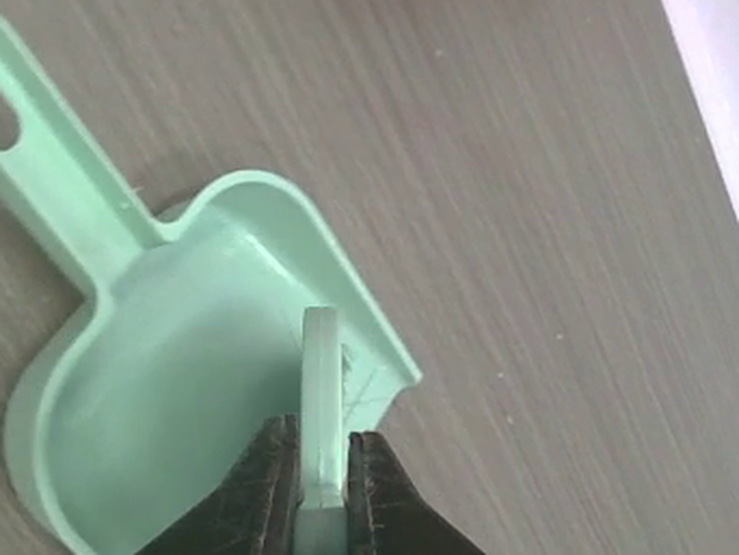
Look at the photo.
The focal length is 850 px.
Q1. Quick one: depth of pixel column 156, row 268, in metres? Round it.
A1. 0.27 m

Q2. How far does the mint-green dustpan at pixel column 163, row 411 lie from the point of view of this shot, in metres? Round it.
A2. 0.27 m

Q3. Which one is closer up, pixel column 323, row 424 or pixel column 154, row 327?
A3. pixel column 323, row 424

Q4. Need the closer of pixel column 124, row 258 and pixel column 223, row 98 to the camera.
A4. pixel column 124, row 258

Q5. Give me the depth of pixel column 55, row 333. (Unit: metres) Round it.
A5. 0.25 m

Q6. How far is pixel column 63, row 271 from where the picture was taken, in metres? Round it.
A6. 0.23 m

